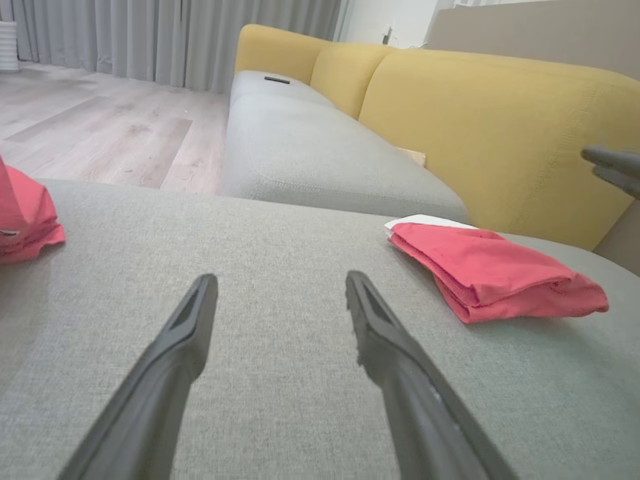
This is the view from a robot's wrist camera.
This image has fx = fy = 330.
**Question:** Which one is closer to the lens, the garment at 487,273 or pixel 342,38, in this image?
**Answer:** The closer one is the garment at 487,273.

**Question:** Which one is closer to the lens, pixel 259,277 or pixel 240,53, in this image?
**Answer:** The closer one is pixel 259,277.

**Question:** Which one is closer to the lens, pixel 225,400 or pixel 401,119, in this image?
**Answer:** The closer one is pixel 225,400.

**Question:** Which one is closer to the lens, pixel 325,460 or pixel 571,279, in this image?
**Answer:** The closer one is pixel 325,460.

**Question:** Length of the straight line joining the garment at 487,273 and pixel 259,277?
**Answer:** That's roughly 212 millimeters.

**Question:** Please estimate how far pixel 225,400 lies from pixel 342,38.
**Answer:** Just about 3608 millimeters.

**Question:** Please give distance of pixel 240,53 from pixel 325,460.
**Answer:** I get 3056 millimeters.

